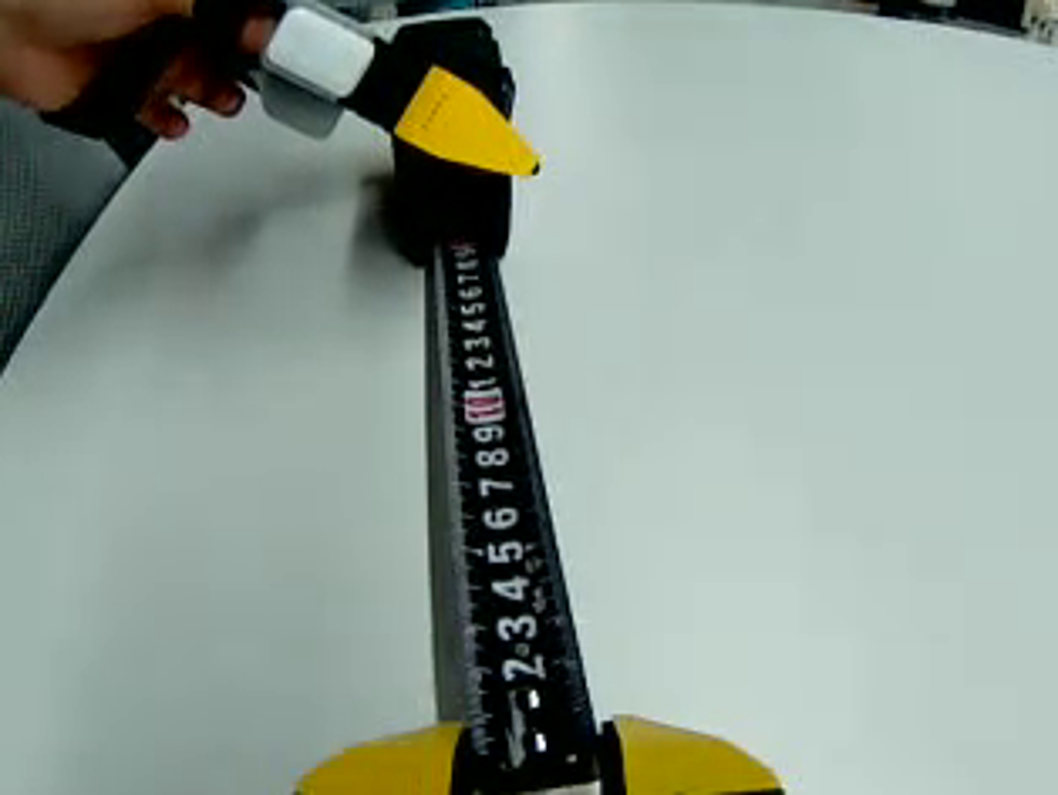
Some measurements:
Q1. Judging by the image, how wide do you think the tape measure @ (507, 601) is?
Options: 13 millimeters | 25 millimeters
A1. 25 millimeters

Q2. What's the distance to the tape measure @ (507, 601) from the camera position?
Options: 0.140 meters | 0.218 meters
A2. 0.140 meters

